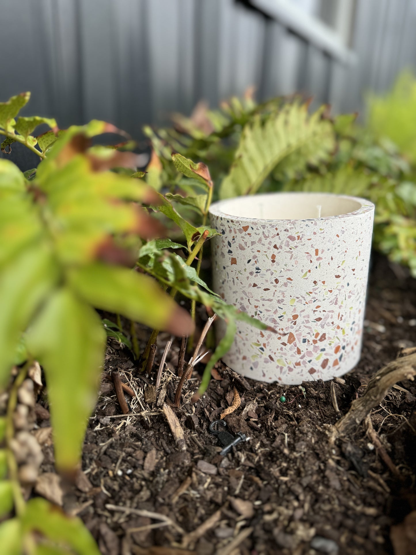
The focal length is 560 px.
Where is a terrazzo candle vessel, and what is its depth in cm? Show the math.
Pixel: (294, 281)
Edges: (288, 192), (301, 382)
Size in the image = sqrt((301 - 288)**2 + (382 - 192)**2) = 190 px
Actual size ~ 10.8 cm
Depth = focal length * actual size / size in the image = 560 * 10.8 / 190 = 31.8 cm
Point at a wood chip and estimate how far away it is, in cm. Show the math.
Pixel: (174, 426)
Edges: (165, 403), (184, 450)
Size in the image = sqrt((184 - 165)**2 + (450 - 403)**2) = 51 px
Actual size ~ 2.7 cm
Depth = focal length * actual size / size in the image = 560 * 2.7 / 51 = 29.6 cm
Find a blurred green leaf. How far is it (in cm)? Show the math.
Pixel: (68, 368)
Edges: (66, 288), (71, 469)
Size in the image = sqrt((71 - 66)**2 + (469 - 288)**2) = 181 px
Actual size ~ 6.3 cm
Depth = focal length * actual size / size in the image = 560 * 6.3 / 181 = 19.5 cm
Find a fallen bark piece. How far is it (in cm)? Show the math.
Pixel: (381, 448)
Edges: (365, 418), (401, 479)
Size in the image = sqrt((401 - 365)**2 + (479 - 418)**2) = 71 px
Actual size ~ 3.6 cm
Depth = focal length * actual size / size in the image = 560 * 3.6 / 71 = 28.4 cm
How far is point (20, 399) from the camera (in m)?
0.24
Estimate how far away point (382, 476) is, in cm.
27.1
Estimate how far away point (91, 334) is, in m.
0.20
